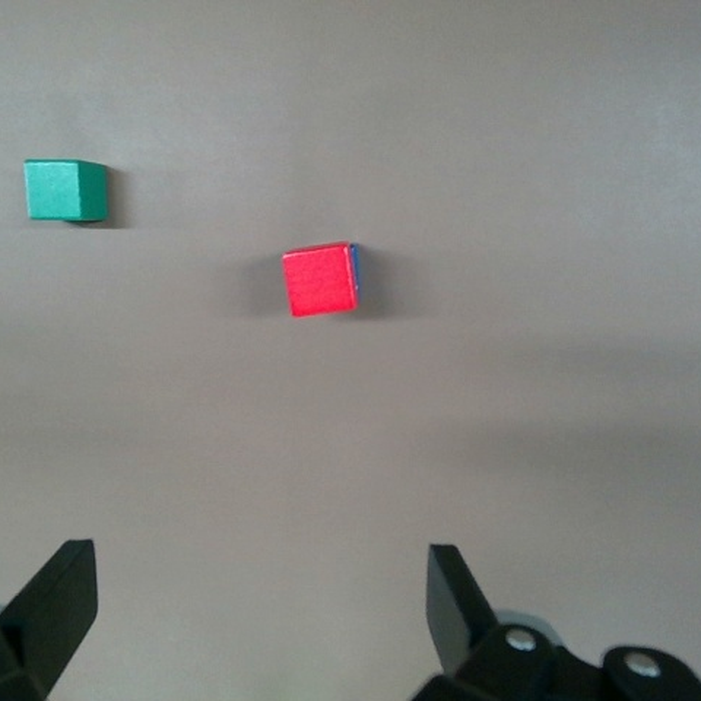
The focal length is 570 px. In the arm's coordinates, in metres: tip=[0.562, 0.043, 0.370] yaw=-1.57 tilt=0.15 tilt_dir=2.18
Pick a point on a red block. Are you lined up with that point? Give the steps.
Red block: at (322, 273)
Going straight down, the gripper lands at: (339, 336)
Offset right in the picture ~ -0.010 m
Offset up in the picture ~ 0.063 m
Picture right, in the arm's axes = (cos(yaw), sin(yaw)) = (cos(-1.57), sin(-1.57)) = (0.001, -1.000)
Picture up, in the arm's axes = (-sin(yaw), cos(yaw)) = (1.000, 0.001)
Move = offset right * picture right + offset up * picture up = -0.010 * (0.001, -1.000) + 0.063 * (1.000, 0.001) = (0.063, 0.010) m
Target = tip + move = (0.562, 0.043) + (0.063, 0.010) = (0.625, 0.053) m
Length of the move = sqrt(0.063**2 + 0.010**2) = 0.064 m
Lined up (within 0.02 m)? 0.064 >= 0.02, so no
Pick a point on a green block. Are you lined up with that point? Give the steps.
Green block: at (64, 190)
Going straight down, the gripper lands at: (339, 336)
Offset right in the picture ~ -0.229 m
Offset up in the picture ~ 0.131 m
Picture right, in the arm's axes = (cos(yaw), sin(yaw)) = (cos(-1.57), sin(-1.57)) = (0.001, -1.000)
Picture up, in the arm's axes = (-sin(yaw), cos(yaw)) = (1.000, 0.001)
Move = offset right * picture right + offset up * picture up = -0.229 * (0.001, -1.000) + 0.131 * (1.000, 0.001) = (0.131, 0.229) m
Target = tip + move = (0.562, 0.043) + (0.131, 0.229) = (0.693, 0.272) m
Length of the move = sqrt(0.131**2 + 0.229**2) = 0.264 m
Lined up (within 0.02 m)? 0.264 >= 0.02, so no
